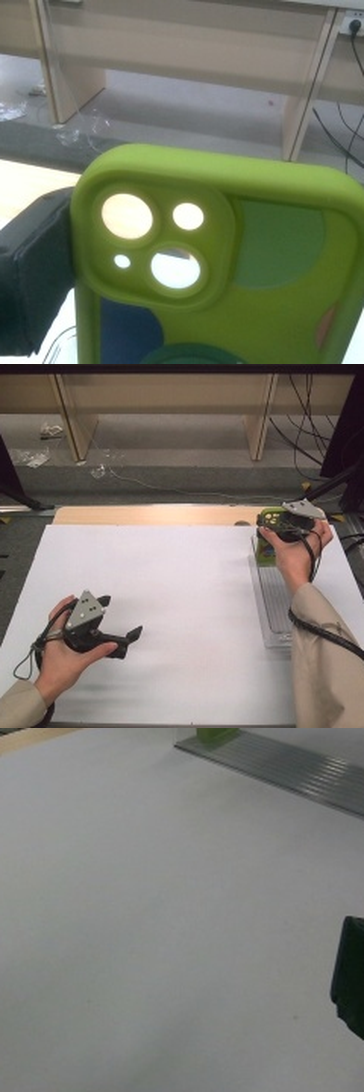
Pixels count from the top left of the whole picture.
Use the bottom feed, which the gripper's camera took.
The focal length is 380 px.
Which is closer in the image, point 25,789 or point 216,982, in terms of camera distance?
point 216,982

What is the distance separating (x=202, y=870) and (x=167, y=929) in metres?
0.063

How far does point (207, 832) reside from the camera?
0.993ft

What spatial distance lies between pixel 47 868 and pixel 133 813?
3.79 inches

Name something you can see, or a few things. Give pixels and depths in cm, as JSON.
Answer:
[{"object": "stand", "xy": [342, 780], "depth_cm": 38.1}]

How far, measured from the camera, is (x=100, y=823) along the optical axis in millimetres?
294

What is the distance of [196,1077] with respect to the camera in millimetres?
167

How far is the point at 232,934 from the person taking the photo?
0.753 ft

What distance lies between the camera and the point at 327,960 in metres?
0.226

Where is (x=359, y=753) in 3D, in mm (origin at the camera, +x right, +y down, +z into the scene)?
(188, -169, 432)

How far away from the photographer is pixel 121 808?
31.3 centimetres

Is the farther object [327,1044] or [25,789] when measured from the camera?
[25,789]

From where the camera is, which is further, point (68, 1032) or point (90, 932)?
point (90, 932)

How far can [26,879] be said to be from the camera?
0.237 meters

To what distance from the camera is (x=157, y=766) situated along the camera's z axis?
0.375 meters

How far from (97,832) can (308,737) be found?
29.7 centimetres

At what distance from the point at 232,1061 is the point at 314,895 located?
0.134m

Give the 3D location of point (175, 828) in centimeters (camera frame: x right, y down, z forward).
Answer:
(-0.6, -6.5, 30.1)
